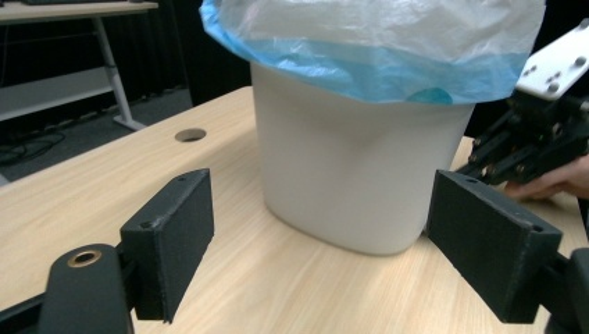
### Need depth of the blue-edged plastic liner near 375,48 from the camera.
6.3 in

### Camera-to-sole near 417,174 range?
no sole in view

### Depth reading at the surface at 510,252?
2.7 in

